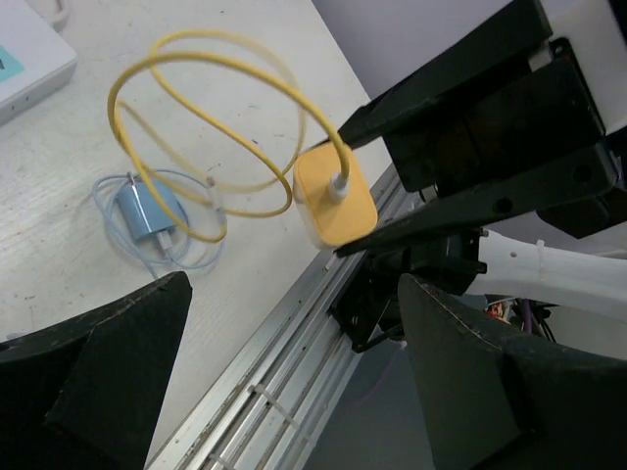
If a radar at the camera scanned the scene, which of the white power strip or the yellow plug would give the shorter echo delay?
the yellow plug

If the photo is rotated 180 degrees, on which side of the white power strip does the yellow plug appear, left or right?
left

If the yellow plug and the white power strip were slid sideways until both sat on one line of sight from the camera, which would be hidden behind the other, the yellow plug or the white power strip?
the white power strip

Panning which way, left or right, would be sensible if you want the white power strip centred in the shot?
left

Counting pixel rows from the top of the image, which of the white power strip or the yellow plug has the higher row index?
the yellow plug

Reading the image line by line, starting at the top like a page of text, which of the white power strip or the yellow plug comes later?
the yellow plug

